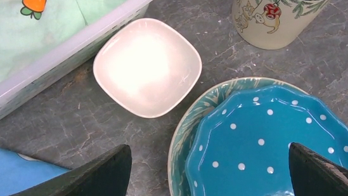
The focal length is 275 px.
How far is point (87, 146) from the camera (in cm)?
31.2
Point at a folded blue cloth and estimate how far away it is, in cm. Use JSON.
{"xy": [9, 176], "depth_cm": 28.0}
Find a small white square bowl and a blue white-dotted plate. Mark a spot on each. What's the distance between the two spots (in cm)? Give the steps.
Small white square bowl: at (147, 67), depth ≈ 31.9 cm
Blue white-dotted plate: at (268, 166), depth ≈ 30.9 cm
Offset across the image ≈ 18.0 cm
Depth offset = 31.9 - 30.9 = 1.0 cm
Straight-line distance = √(offset across the image² + depth offset²) = √(18.0² + 1.0²) = 18.0 cm
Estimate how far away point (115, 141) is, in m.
0.318
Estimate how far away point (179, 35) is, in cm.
30.7
